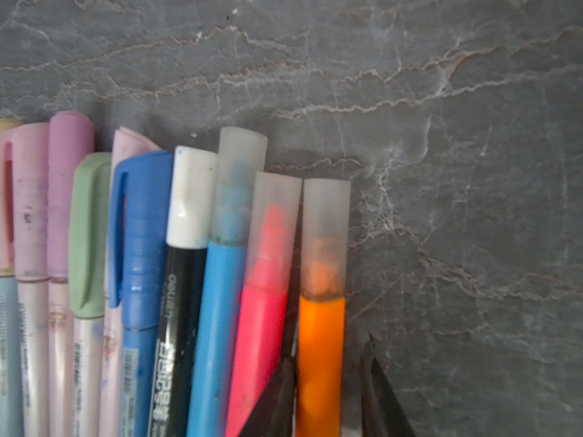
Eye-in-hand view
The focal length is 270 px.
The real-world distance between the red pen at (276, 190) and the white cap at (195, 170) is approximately 2.7 centimeters.
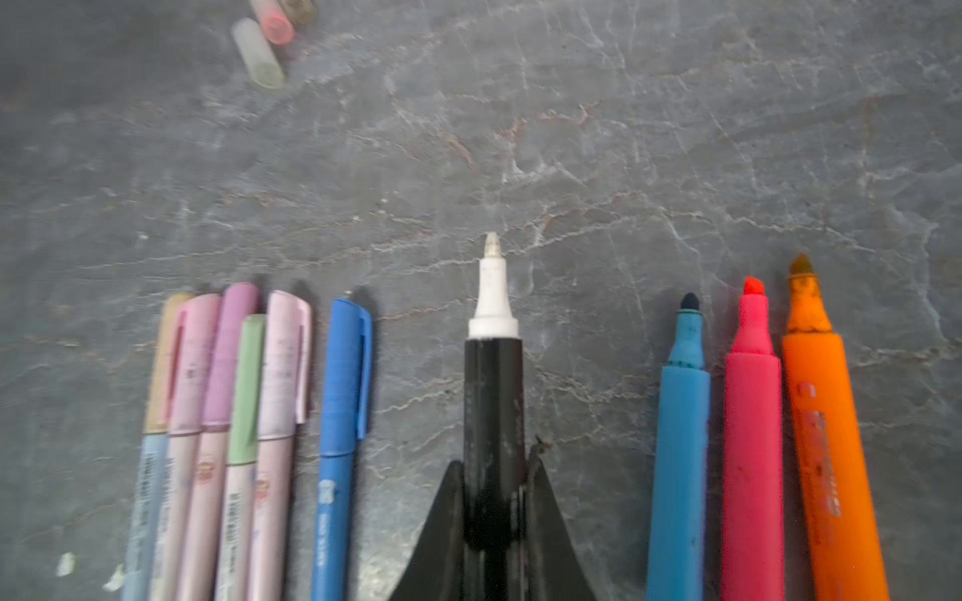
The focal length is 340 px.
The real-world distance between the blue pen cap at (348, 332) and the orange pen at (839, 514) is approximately 17.3 centimeters.
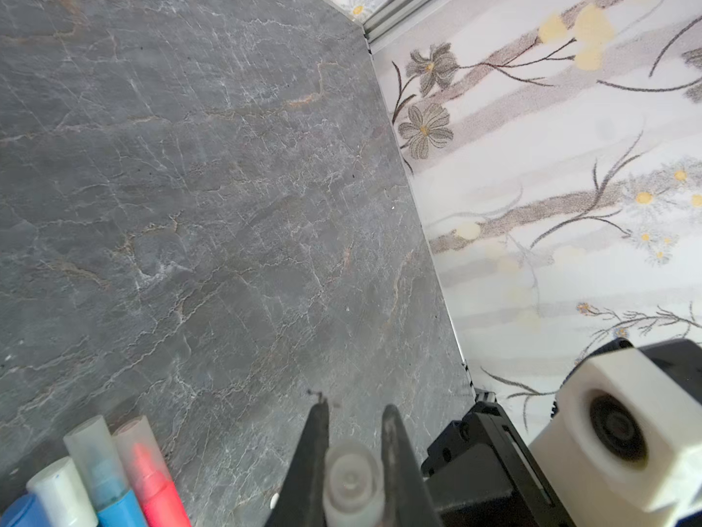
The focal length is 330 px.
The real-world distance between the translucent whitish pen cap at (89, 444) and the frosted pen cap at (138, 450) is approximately 2.2 centimeters.
